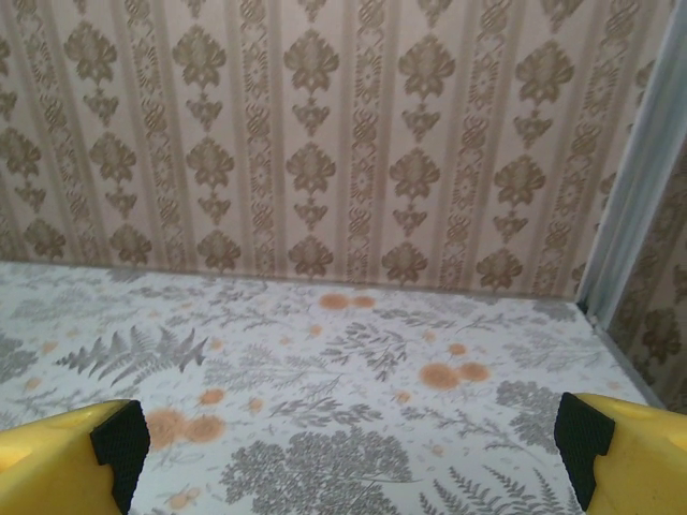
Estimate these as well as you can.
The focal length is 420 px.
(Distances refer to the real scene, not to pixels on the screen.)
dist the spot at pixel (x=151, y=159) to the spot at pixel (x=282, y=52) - 23.9cm
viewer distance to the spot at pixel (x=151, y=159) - 58.7cm
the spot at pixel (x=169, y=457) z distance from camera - 35.2cm
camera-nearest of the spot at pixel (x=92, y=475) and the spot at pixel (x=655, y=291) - The spot at pixel (x=92, y=475)
